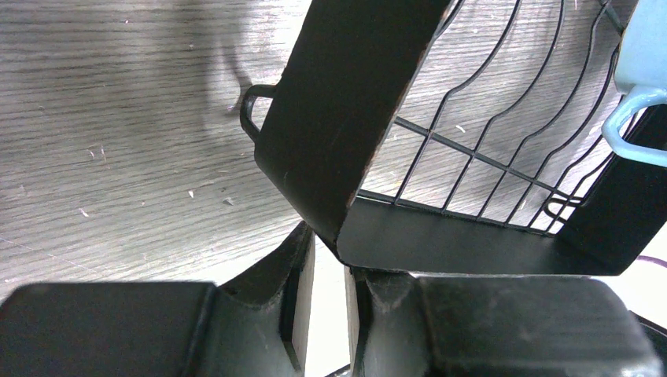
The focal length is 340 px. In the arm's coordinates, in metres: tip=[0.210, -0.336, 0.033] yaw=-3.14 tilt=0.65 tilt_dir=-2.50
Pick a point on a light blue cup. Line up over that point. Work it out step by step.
Light blue cup: pixel (640, 75)
Going straight down, the gripper lands at: (308, 211)
Gap right in the picture ~ 0.168 m
Gap up in the picture ~ 0.057 m
Picture right, in the arm's axes = (cos(yaw), sin(yaw)) = (cos(-3.14), sin(-3.14)) = (-1.000, -0.002)
Picture up, in the arm's axes = (-sin(yaw), cos(yaw)) = (0.002, -1.000)
Move = gap right * picture right + gap up * picture up = 0.168 * (-1.000, -0.002) + 0.057 * (0.002, -1.000) = (-0.168, -0.057) m
New position = tip + move = (0.210, -0.336) + (-0.168, -0.057) = (0.042, -0.393) m
Length of the move = sqrt((-0.168)**2 + (-0.057)**2) = 0.177 m
Lined up before the move (within 0.02 m)? 0.177 >= 0.02, so no
